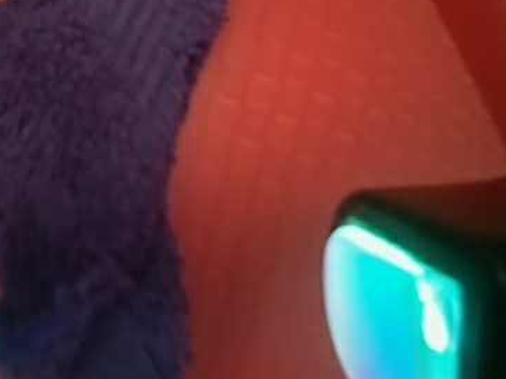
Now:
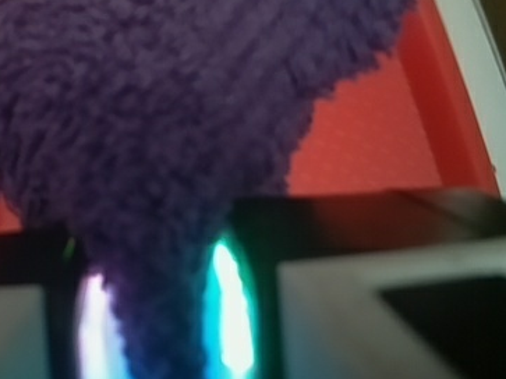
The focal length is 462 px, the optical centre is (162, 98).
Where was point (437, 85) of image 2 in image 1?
[480, 0]
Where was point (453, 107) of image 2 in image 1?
out of view
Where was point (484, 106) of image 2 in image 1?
out of view
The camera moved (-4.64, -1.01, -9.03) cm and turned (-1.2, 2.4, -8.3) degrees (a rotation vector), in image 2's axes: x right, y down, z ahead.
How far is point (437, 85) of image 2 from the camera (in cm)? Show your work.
In image 1: (480, 0)
Lens distortion: too large to triangulate
Depth ≈ 20.8 cm
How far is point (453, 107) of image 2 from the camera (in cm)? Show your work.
In image 1: out of view, so can't triangulate
Depth ≈ 20.6 cm
